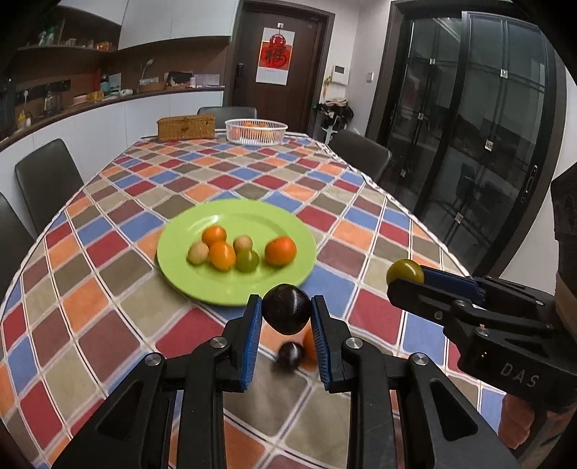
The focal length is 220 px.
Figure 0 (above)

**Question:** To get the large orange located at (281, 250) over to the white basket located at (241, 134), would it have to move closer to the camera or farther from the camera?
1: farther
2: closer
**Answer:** 1: farther

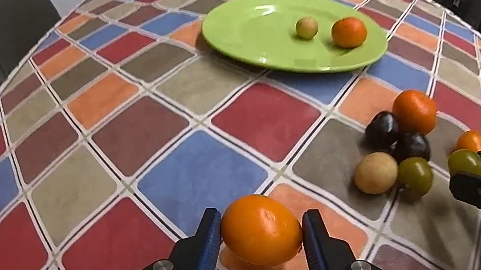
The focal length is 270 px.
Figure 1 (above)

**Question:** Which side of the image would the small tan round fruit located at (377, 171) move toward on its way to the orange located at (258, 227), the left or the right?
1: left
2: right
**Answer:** 1: left

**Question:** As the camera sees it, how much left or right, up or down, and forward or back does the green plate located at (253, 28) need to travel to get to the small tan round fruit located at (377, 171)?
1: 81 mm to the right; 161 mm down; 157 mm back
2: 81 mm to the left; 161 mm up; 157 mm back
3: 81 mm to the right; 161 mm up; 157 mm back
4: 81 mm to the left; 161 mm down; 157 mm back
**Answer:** 1: 81 mm to the right; 161 mm down; 157 mm back

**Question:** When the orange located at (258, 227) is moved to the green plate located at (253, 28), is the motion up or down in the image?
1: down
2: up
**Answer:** 2: up

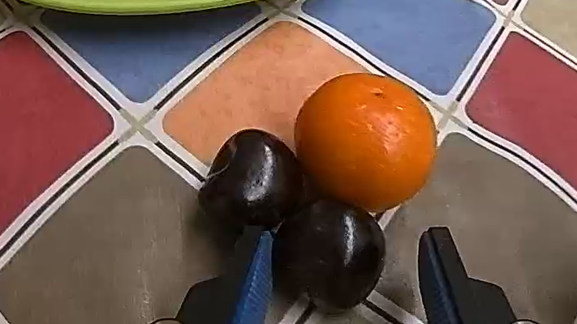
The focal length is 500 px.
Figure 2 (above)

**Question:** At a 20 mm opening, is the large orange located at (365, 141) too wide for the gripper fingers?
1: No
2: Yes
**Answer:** 2: Yes

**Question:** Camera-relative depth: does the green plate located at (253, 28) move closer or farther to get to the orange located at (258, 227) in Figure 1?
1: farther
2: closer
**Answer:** 2: closer

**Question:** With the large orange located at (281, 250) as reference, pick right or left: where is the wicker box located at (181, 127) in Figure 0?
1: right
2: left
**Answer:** 2: left

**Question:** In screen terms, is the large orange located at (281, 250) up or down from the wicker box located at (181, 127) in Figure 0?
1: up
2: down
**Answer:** 2: down

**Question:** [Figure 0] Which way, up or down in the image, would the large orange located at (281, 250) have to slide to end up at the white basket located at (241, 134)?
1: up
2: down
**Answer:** 1: up

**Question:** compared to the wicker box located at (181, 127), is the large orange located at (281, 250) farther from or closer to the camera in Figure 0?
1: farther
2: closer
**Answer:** 2: closer

